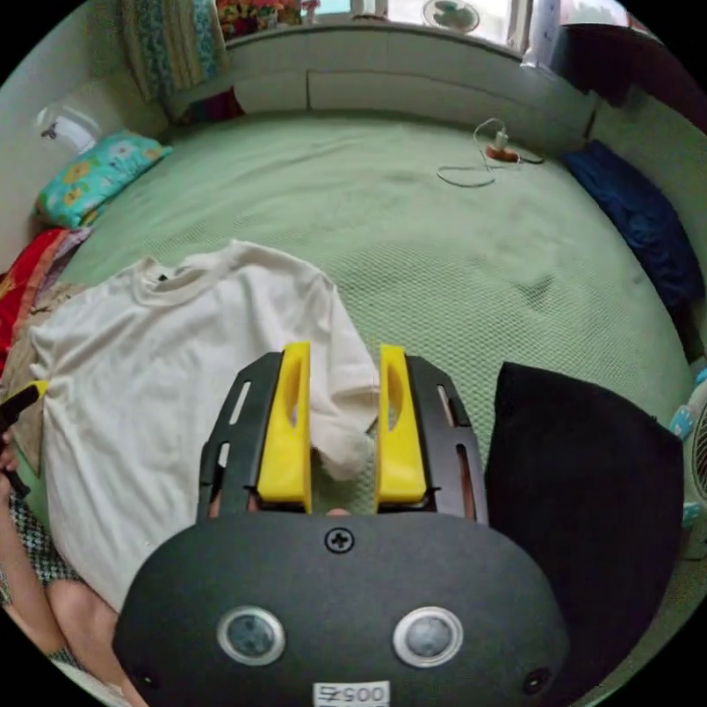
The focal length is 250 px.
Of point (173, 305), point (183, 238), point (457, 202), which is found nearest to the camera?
point (173, 305)

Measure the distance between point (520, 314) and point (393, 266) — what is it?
19.1 centimetres

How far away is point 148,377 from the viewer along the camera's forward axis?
0.837 feet

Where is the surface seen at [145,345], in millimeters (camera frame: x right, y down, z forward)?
(-291, -11, 270)

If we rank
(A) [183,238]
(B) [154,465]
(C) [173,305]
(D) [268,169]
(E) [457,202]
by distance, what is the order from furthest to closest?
(D) [268,169]
(E) [457,202]
(A) [183,238]
(C) [173,305]
(B) [154,465]

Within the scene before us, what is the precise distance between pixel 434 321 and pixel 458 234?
8.11 inches

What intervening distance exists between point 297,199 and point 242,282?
24.6 cm

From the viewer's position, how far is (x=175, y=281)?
0.294m

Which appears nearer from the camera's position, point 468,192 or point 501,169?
point 468,192

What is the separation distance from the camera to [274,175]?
485mm

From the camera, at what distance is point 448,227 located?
384 millimetres

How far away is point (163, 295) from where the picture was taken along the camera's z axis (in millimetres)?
293

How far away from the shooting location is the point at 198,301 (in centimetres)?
29.2

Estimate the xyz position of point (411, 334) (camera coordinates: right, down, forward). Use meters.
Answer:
(0.066, -0.022, 0.273)

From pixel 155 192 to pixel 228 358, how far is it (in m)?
0.720

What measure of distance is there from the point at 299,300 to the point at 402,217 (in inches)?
10.19

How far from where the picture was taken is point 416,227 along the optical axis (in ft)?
1.241

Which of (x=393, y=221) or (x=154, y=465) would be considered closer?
(x=154, y=465)

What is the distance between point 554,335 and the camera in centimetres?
27.6

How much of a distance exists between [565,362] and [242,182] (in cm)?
72.0

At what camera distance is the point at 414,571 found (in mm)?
39

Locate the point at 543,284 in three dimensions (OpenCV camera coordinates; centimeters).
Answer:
(31.3, -11.4, 32.6)

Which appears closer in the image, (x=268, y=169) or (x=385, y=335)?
(x=385, y=335)
